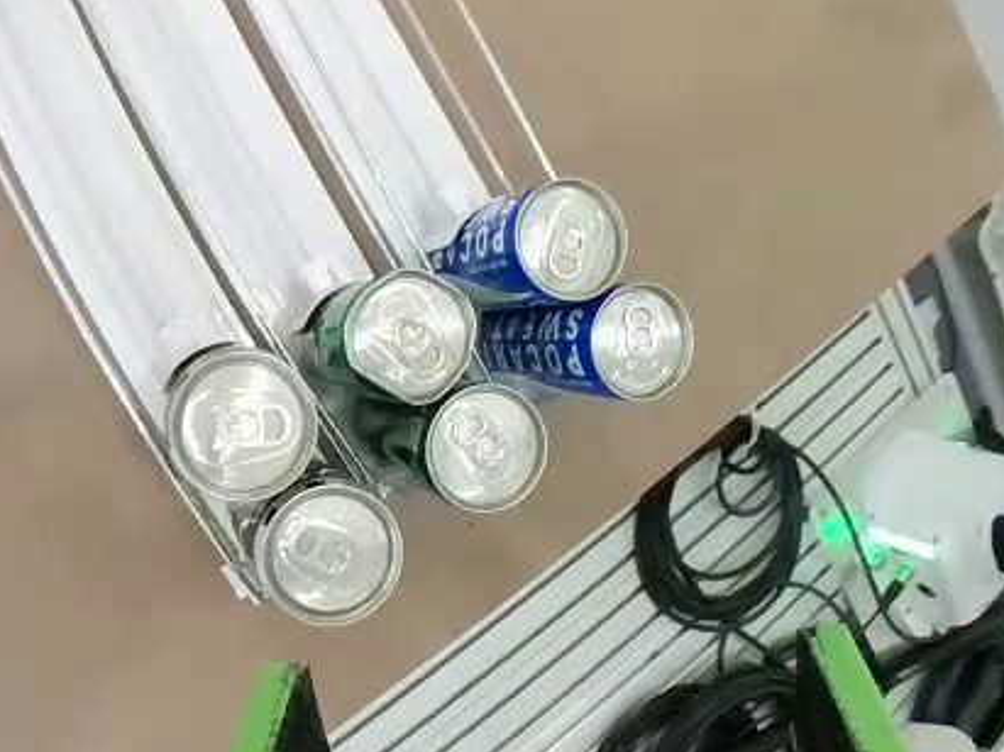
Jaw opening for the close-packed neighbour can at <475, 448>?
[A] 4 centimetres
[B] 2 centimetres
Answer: [A] 4 centimetres
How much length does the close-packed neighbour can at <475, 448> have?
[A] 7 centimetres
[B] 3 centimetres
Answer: [A] 7 centimetres
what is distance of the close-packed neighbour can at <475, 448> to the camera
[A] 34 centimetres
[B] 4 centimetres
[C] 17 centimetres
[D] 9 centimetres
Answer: [A] 34 centimetres
